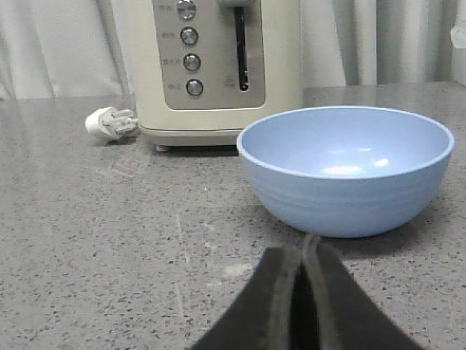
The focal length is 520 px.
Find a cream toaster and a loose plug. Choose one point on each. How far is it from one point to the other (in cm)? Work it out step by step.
Cream toaster: pixel (211, 36), depth ~ 40.8 cm
Loose plug: pixel (108, 122), depth ~ 47.8 cm
Gap in the image plane ~ 12.3 cm
Depth gap = 47.8 - 40.8 = 7.0 cm
Total distance = sqrt(gap in the image plane**2 + depth gap**2) = sqrt(12.3**2 + 7.0**2) = 14.2 cm
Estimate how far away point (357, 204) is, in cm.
27.0
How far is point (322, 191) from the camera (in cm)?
26.8
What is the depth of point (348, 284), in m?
0.098
